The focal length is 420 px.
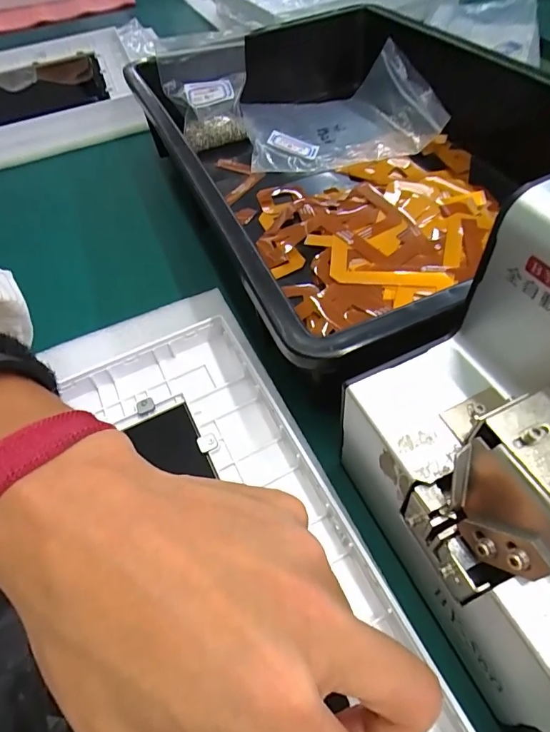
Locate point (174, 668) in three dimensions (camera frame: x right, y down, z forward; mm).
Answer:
(-26, 78, 108)

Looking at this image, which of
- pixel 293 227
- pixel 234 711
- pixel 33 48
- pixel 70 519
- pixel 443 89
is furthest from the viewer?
pixel 33 48

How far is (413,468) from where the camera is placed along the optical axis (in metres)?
0.150

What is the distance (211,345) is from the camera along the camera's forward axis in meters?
0.291

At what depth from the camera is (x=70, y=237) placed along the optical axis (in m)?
0.549

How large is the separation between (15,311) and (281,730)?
8.59 inches

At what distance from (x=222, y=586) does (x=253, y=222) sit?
1.051 feet

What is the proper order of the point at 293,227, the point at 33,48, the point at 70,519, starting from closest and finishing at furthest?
the point at 70,519 → the point at 293,227 → the point at 33,48

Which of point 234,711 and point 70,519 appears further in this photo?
point 70,519

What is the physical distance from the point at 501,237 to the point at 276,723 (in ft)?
0.508

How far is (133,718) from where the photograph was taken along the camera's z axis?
0.109 m

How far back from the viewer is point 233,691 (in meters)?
0.105

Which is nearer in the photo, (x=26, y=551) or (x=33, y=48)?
(x=26, y=551)

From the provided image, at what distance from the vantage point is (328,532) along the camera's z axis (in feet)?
0.676

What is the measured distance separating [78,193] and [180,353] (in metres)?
0.340

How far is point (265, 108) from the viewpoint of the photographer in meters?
0.474

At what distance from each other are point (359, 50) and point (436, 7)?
0.193 metres

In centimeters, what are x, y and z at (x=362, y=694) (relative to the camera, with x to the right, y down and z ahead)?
(2.6, 9.6, 12.3)

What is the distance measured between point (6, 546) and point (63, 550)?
0.016 meters

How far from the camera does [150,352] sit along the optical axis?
27.0cm

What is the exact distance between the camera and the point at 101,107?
487mm

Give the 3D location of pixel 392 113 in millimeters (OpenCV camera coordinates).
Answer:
(124, -266, 443)

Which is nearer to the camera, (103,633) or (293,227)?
(103,633)
